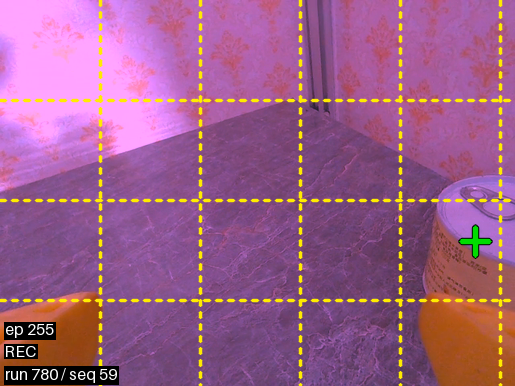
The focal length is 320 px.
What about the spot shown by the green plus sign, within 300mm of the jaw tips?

Yes

